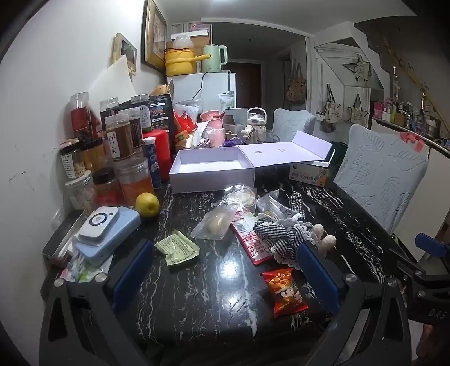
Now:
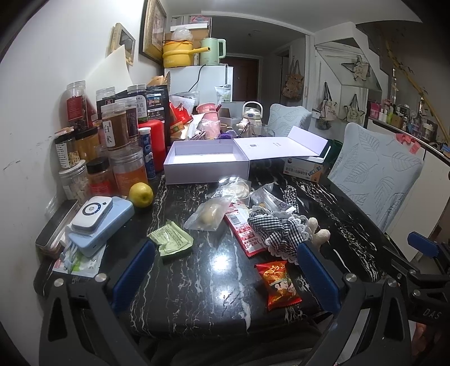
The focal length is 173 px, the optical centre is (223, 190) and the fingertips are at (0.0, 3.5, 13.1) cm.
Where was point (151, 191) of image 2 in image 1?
[157, 200]
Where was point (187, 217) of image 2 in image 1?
[193, 226]
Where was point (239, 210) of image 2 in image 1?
[245, 218]
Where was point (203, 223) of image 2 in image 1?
[209, 232]
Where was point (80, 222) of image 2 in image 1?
[87, 232]
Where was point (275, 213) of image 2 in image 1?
[281, 220]
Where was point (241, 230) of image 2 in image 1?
[247, 238]
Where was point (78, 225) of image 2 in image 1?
[85, 235]
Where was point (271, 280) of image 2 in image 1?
[277, 288]
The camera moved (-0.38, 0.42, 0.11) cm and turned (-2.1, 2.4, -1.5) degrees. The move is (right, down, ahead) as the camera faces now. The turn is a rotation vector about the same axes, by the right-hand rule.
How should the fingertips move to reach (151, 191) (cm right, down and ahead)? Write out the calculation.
Match in image 1: (157, 200)
Lens distortion: small
With the camera's turn undone = (157, 200) rotated by (2.1, -2.4, 1.5) degrees = (148, 192)
Disparity in x = 148 - 151 = -3 px, too small to triangulate
Estimated depth ~ 34.9 cm
Right of the camera ~ -15.5 cm
Down from the camera ~ 0.1 cm
Offset = (right, down, depth) - fingertips = (-15.5, 0.1, 34.9) - (0.0, 3.5, 13.1) = (-15.5, -3.4, 21.8) cm
Is that point where the fingertips would close? no
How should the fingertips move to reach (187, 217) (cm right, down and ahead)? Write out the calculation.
Match in image 1: (193, 226)
Lens distortion: small
With the camera's turn undone = (193, 226) rotated by (2.1, -2.4, 1.5) degrees = (185, 219)
Disparity in x = 185 - 187 = -2 px, too small to triangulate
Estimated depth ~ 33.6 cm
Right of the camera ~ -7.2 cm
Down from the camera ~ 5.4 cm
Offset = (right, down, depth) - fingertips = (-7.2, 5.4, 33.6) - (0.0, 3.5, 13.1) = (-7.2, 1.9, 20.5) cm
Is that point where the fingertips would close? no
